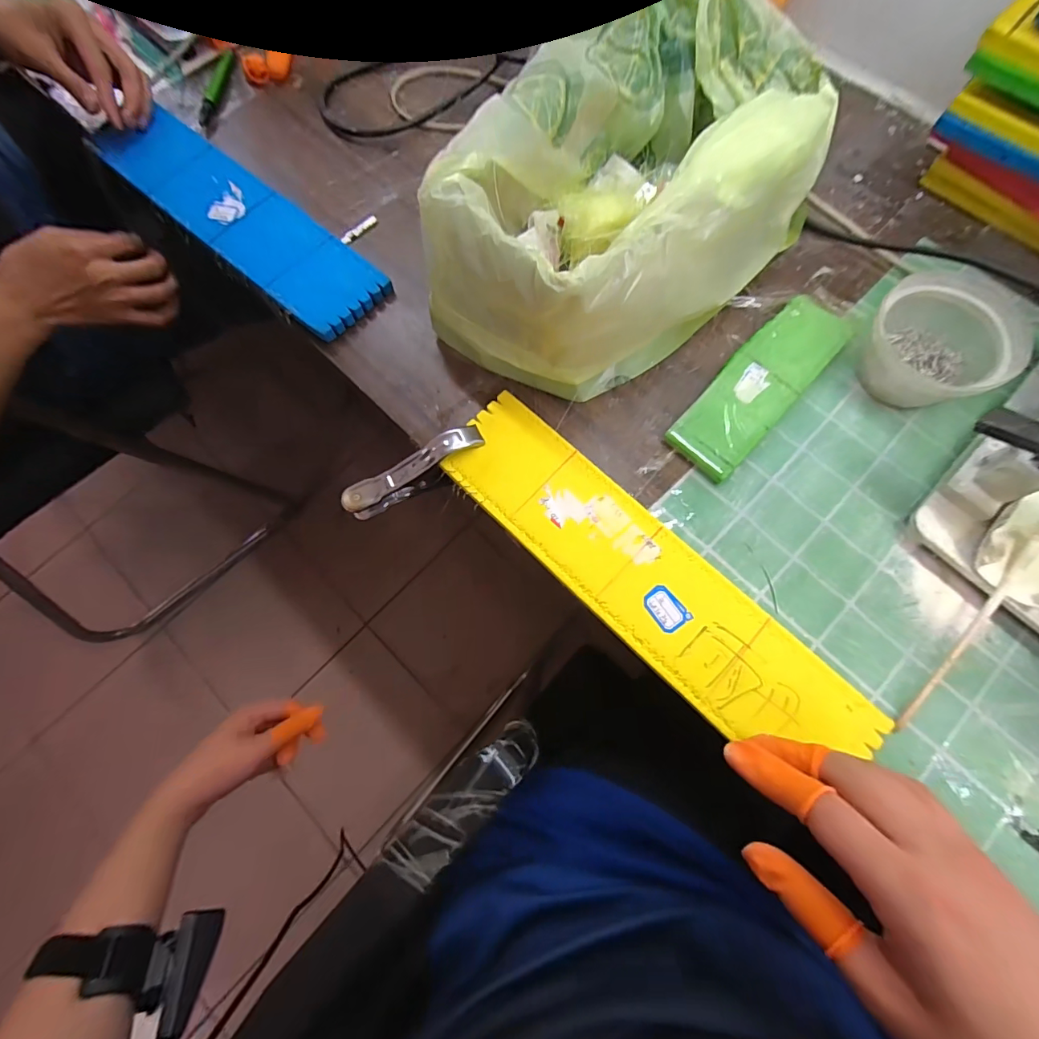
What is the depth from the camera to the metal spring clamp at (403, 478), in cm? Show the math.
Edges: (347, 511), (481, 434)
Actual span parallel to the image plane ~ 12.1 cm
Span in the image = sqrt((481 - 347)**2 + (511 - 434)**2) = 155 px
Focal length ~ 480 px
Distance from the camera = focal length * actual span / span in the image = 480 * 12.1 / 155 = 37.5 cm
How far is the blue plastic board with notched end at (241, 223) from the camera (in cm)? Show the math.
Edges: (106, 130), (356, 324)
Actual span parallel to the image plane ~ 29.2 cm
Span in the image = sqrt((356 - 106)**2 + (324 - 130)**2) = 316 px
Distance from the camera = focal length * actual span / span in the image = 480 * 29.2 / 316 = 44.4 cm
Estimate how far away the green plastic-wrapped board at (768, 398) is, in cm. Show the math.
Edges: (827, 308), (689, 462)
Actual span parallel to the image plane ~ 16.5 cm
Span in the image = sqrt((827 - 689)**2 + (462 - 308)**2) = 207 px
Distance from the camera = focal length * actual span / span in the image = 480 * 16.5 / 207 = 38.3 cm
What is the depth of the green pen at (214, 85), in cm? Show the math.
Edges: (233, 50), (202, 128)
Actual span parallel to the image plane ~ 8.7 cm
Span in the image = sqrt((233 - 202)**2 + (128 - 50)**2) = 84 px
Distance from the camera = focal length * actual span / span in the image = 480 * 8.7 / 84 = 49.7 cm
